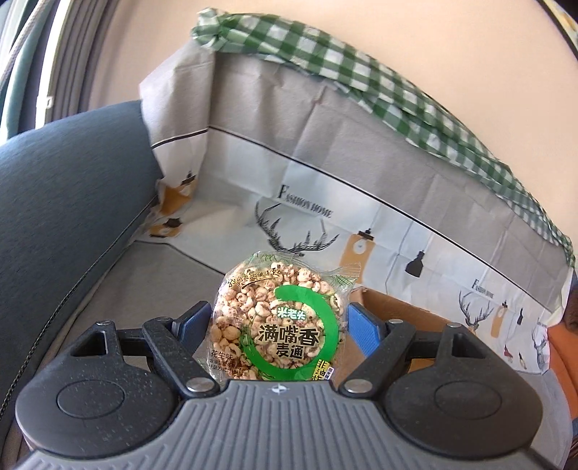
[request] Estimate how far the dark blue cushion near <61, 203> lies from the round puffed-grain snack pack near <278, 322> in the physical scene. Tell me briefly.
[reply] ~23.7 cm
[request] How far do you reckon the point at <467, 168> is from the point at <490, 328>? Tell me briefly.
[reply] Approximately 53.9 cm.
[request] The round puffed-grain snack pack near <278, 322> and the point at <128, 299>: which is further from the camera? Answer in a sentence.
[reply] The more distant is the point at <128, 299>.
